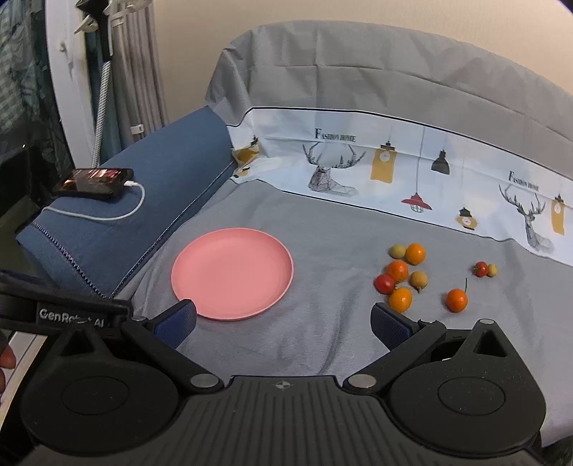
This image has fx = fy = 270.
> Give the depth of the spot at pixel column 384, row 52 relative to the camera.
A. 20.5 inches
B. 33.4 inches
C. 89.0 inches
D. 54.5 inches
A.
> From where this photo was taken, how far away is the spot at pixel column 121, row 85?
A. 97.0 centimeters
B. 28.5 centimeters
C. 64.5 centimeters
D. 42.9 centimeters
C.
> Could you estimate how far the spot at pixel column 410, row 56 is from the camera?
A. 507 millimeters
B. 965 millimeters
A.
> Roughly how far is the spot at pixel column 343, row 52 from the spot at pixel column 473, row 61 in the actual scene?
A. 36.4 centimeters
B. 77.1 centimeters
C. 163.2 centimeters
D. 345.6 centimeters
A.
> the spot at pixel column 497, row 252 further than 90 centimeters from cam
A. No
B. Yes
A.
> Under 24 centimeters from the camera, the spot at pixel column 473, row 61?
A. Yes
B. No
B.
